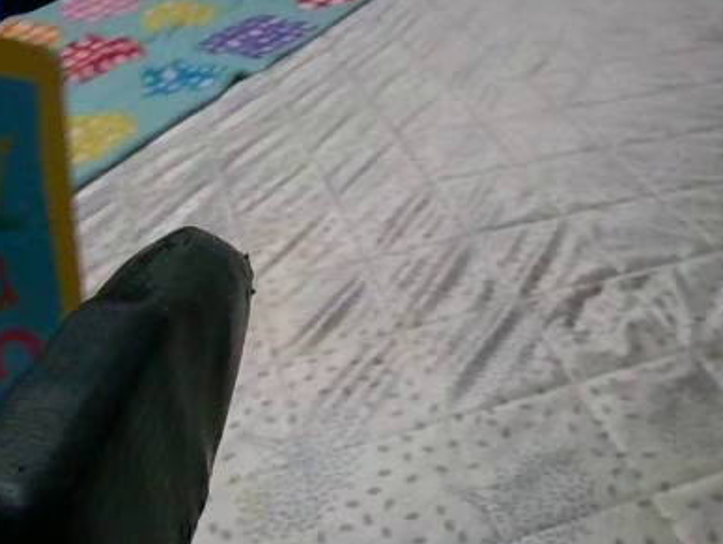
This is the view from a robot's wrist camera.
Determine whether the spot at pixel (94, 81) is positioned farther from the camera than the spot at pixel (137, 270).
Yes

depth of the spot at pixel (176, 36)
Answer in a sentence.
The camera is separated from the spot at pixel (176, 36) by 1088mm.

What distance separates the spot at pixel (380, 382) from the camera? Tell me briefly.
The spot at pixel (380, 382) is at a depth of 547mm.

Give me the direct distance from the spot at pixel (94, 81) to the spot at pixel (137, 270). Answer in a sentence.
The vector from the spot at pixel (94, 81) to the spot at pixel (137, 270) has a length of 991mm.

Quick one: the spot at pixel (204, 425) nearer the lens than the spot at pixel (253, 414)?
Yes

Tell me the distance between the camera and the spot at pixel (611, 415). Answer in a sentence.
The spot at pixel (611, 415) has a depth from the camera of 502mm.

